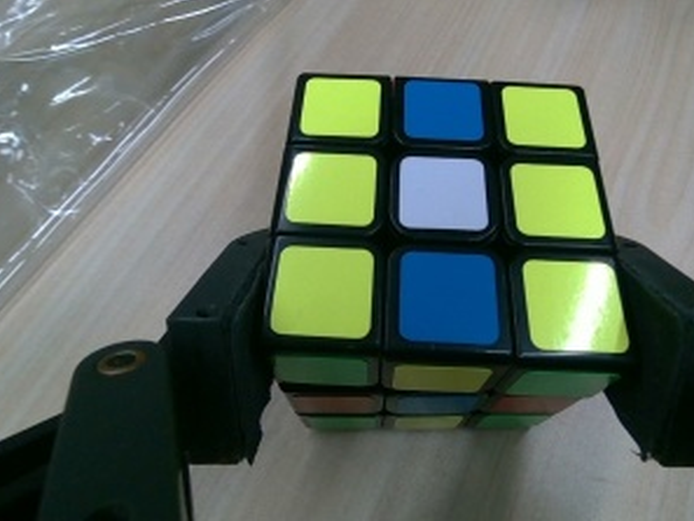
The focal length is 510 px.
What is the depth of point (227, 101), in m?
0.172
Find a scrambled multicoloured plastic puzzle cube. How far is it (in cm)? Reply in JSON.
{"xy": [445, 316], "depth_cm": 7.0}
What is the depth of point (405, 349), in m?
0.068
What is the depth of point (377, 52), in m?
0.185
